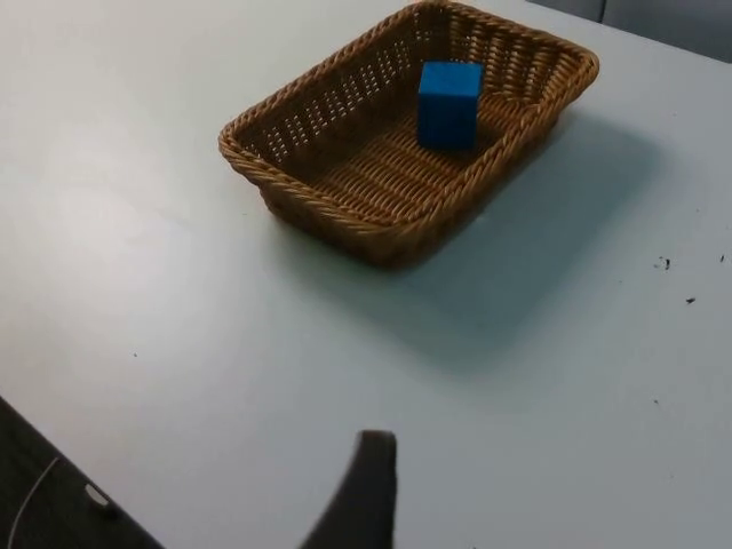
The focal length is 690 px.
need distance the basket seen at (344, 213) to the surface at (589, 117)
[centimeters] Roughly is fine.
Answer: 30 centimetres
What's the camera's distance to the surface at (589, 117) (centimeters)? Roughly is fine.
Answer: 65 centimetres
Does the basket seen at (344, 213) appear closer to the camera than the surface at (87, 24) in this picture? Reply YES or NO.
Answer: YES
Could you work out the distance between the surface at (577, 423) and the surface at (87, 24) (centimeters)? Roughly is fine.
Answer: 68 centimetres
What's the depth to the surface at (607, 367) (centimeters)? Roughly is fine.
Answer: 46 centimetres
